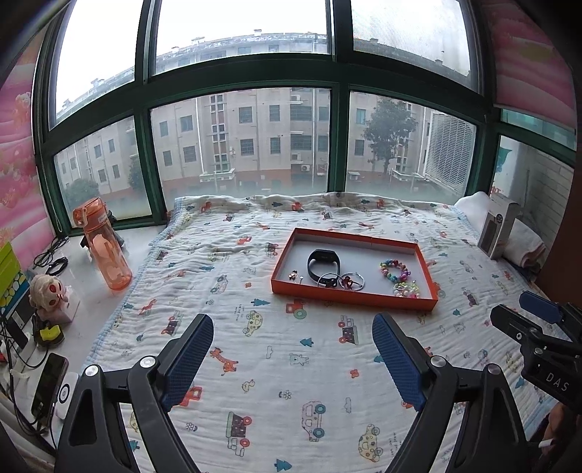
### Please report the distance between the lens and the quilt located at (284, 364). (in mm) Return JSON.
{"estimate_mm": 279}

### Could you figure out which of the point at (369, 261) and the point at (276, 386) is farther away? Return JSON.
{"estimate": "point at (369, 261)"}

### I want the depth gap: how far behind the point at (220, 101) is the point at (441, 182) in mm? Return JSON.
{"estimate_mm": 173}

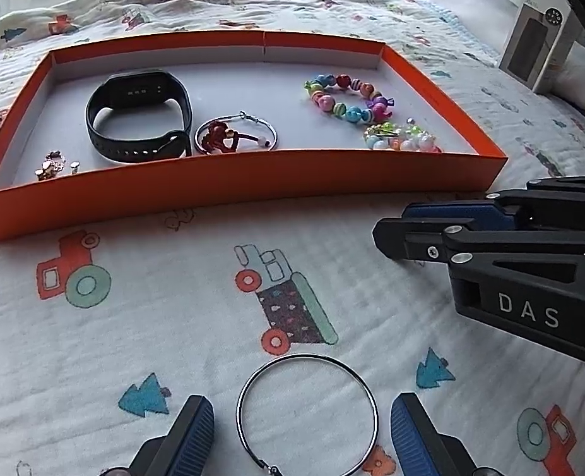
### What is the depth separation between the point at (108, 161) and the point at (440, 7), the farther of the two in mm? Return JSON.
{"estimate_mm": 385}

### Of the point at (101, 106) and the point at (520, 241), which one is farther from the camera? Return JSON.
{"estimate": "point at (101, 106)"}

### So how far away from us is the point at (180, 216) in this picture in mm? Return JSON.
{"estimate_mm": 181}

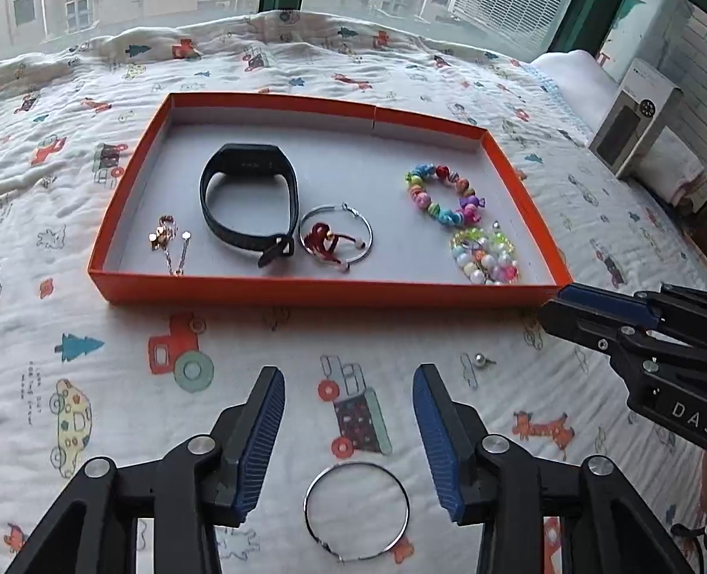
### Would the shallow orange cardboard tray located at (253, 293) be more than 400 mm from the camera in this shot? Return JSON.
{"estimate": false}

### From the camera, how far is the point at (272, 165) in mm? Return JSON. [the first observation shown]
{"estimate_mm": 658}

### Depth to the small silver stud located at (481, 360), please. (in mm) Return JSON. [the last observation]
{"estimate_mm": 206}

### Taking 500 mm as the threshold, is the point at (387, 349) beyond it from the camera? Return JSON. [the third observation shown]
{"estimate": false}

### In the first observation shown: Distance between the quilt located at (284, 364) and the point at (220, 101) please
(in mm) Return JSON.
{"estimate_mm": 679}

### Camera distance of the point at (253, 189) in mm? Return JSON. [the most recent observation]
{"estimate_mm": 248}

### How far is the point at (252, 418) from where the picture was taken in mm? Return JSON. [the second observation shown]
{"estimate_mm": 121}

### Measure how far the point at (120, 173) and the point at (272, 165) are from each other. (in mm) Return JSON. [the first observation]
{"estimate_mm": 565}

